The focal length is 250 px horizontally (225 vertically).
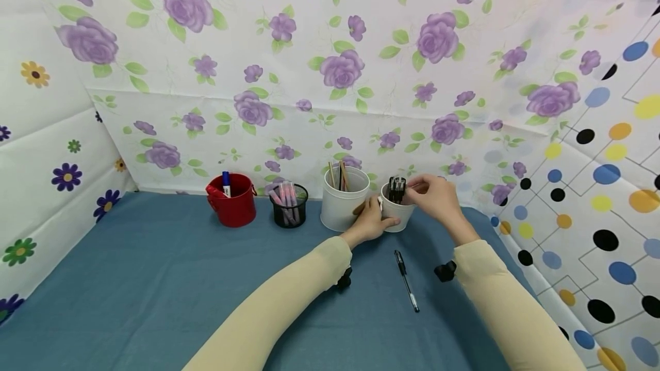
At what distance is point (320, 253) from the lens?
17.79 inches

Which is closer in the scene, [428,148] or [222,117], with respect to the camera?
[222,117]

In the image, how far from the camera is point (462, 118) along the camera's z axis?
1.940 ft

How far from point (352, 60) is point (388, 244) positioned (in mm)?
464

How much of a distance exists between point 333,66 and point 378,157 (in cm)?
26.3

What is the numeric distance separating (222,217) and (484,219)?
725 millimetres

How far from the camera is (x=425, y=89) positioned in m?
0.54

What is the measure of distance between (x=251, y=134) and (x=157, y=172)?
0.901 feet

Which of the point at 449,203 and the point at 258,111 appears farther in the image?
the point at 258,111

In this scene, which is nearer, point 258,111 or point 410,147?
point 258,111

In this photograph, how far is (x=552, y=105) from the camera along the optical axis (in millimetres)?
541

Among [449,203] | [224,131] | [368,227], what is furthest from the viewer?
[224,131]

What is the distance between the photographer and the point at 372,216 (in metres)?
0.57

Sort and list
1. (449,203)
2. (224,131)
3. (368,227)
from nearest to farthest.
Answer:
(449,203) → (368,227) → (224,131)

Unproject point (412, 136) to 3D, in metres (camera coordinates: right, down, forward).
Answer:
(0.195, -0.135, 0.613)

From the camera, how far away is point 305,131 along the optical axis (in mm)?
600

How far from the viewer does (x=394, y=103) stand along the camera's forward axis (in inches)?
22.00

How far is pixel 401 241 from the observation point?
2.089 feet

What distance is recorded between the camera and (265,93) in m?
0.54

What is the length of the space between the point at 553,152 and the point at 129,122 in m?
0.92

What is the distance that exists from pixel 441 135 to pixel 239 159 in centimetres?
50.3

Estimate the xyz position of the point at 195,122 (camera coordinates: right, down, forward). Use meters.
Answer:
(-0.303, -0.157, 0.562)

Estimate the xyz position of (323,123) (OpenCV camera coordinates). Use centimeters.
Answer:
(-1.9, -16.3, 58.6)
